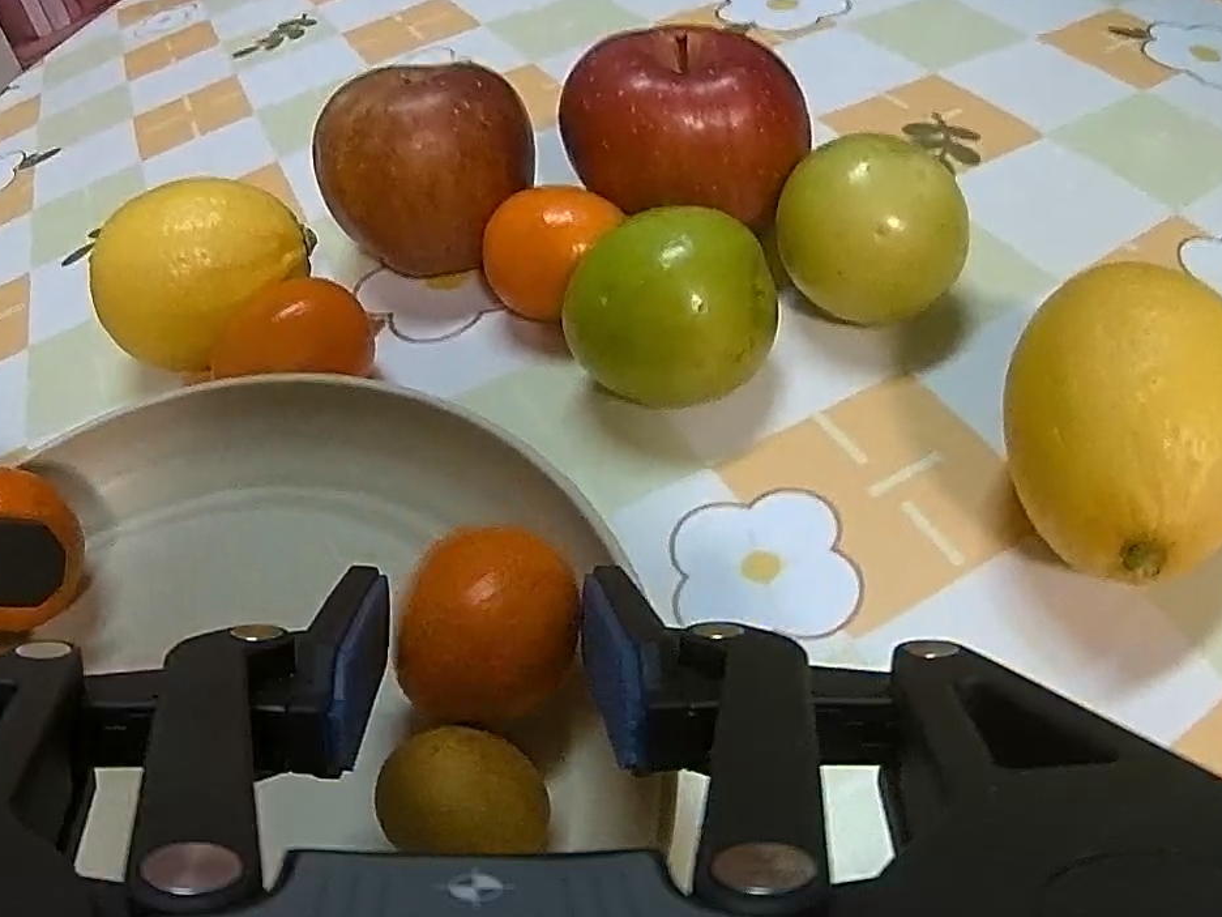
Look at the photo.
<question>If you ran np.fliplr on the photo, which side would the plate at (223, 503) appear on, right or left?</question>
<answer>right</answer>
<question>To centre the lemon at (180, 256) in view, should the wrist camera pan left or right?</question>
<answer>left</answer>
